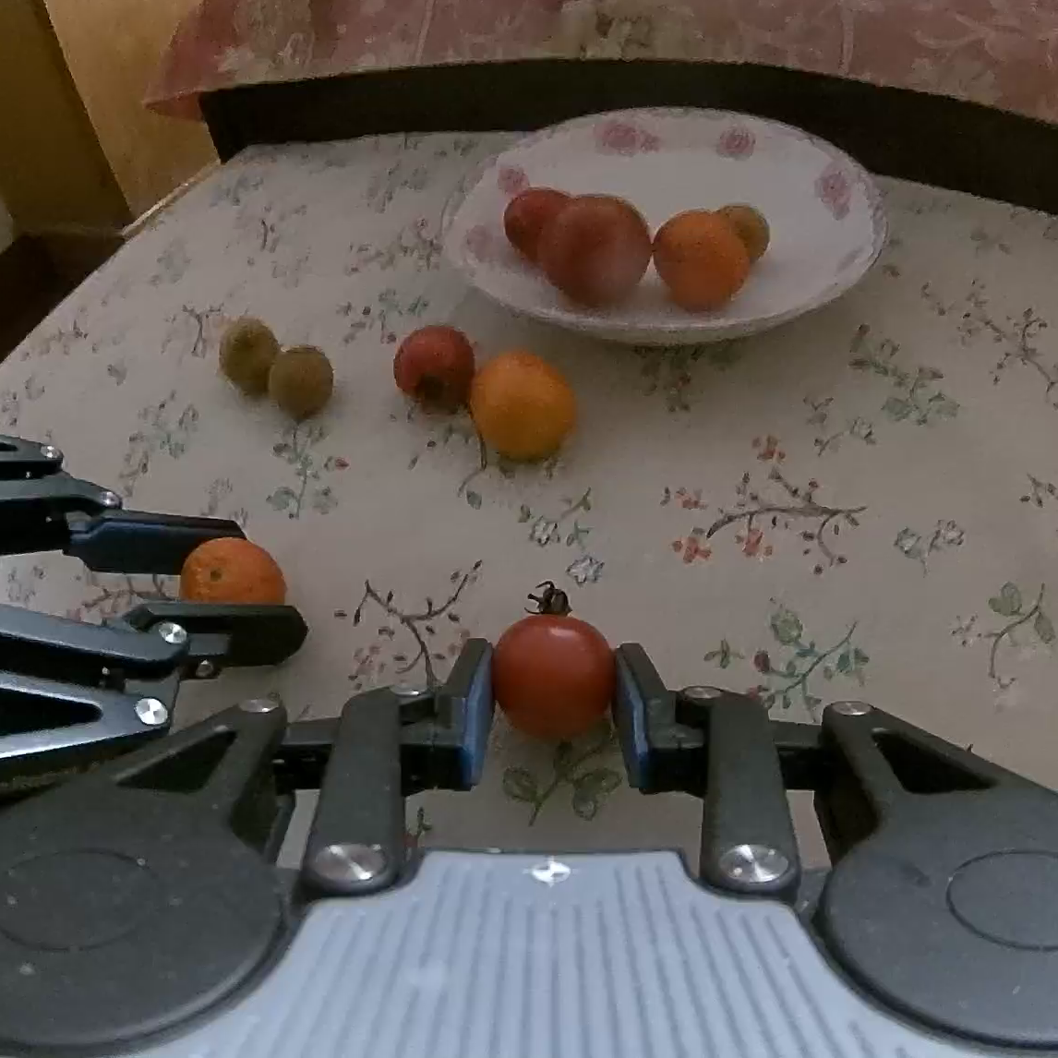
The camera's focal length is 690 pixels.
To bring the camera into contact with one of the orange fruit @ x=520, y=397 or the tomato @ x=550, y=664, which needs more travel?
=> the orange fruit
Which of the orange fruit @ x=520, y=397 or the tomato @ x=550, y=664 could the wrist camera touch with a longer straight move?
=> the orange fruit
